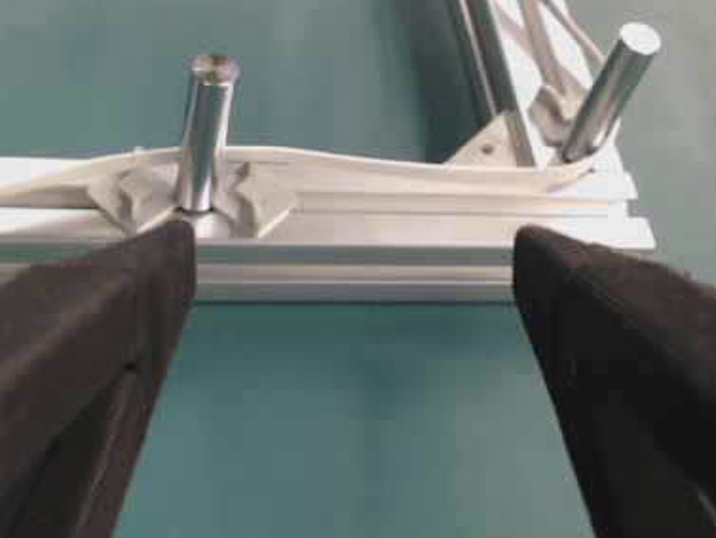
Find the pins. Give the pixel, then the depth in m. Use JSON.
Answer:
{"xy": [206, 132], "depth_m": 0.318}

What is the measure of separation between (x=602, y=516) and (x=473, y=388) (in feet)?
0.743

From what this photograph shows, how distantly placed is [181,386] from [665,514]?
225mm

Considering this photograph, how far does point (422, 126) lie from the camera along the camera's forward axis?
1.385 ft

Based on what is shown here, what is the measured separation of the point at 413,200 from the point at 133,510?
12.2 cm

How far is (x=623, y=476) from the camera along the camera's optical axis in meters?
0.134

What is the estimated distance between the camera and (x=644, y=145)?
0.441 m

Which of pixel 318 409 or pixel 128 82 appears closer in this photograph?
pixel 318 409

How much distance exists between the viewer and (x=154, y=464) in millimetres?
324

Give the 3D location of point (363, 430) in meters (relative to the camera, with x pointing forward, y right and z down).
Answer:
(0.344, 0.002, 0.045)

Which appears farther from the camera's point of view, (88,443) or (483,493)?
(483,493)

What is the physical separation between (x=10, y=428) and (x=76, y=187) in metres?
0.250

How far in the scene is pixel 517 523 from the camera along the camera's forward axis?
337 mm

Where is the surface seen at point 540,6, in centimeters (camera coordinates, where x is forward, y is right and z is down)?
(43.0, 6.5, -9.4)

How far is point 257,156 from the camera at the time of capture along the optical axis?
351mm

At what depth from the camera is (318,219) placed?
0.353 metres

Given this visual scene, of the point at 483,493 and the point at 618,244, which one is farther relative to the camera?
the point at 618,244

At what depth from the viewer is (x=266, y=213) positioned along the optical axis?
34.3 cm
